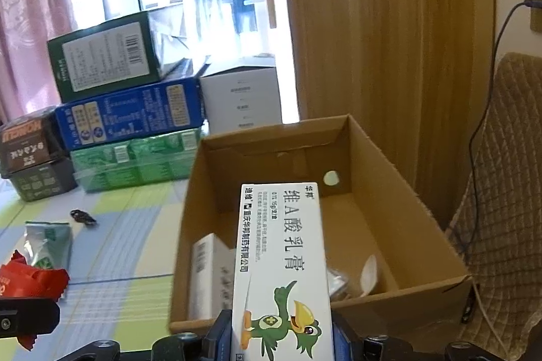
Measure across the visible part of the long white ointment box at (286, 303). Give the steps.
True size ≈ 3.5 cm
Endpoints: (232, 305), (329, 302)
Size in pixels = √((329 - 232)² + (305 - 302)²) = 97 px
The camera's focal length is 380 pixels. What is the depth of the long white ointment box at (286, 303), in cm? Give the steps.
Distance from the camera = focal length · true size / size in pixels = 380 · 3.5 / 97 = 13.7 cm
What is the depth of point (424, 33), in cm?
72.3
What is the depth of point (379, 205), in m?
0.443
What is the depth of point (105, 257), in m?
0.520
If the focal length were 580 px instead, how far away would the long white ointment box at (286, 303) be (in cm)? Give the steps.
Distance from the camera = focal length · true size / size in pixels = 580 · 3.5 / 97 = 20.9 cm
